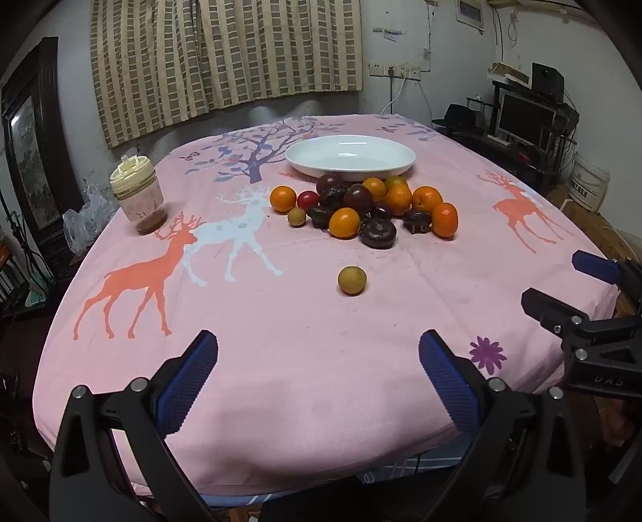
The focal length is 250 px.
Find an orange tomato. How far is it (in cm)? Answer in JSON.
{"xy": [281, 198], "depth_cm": 33.2}
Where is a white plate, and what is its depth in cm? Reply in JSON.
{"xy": [360, 158], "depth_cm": 48.5}
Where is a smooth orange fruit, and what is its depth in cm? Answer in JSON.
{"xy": [444, 214], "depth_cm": 26.3}
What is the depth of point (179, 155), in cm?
64.8
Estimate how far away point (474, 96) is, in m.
1.13
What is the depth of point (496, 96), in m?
1.03
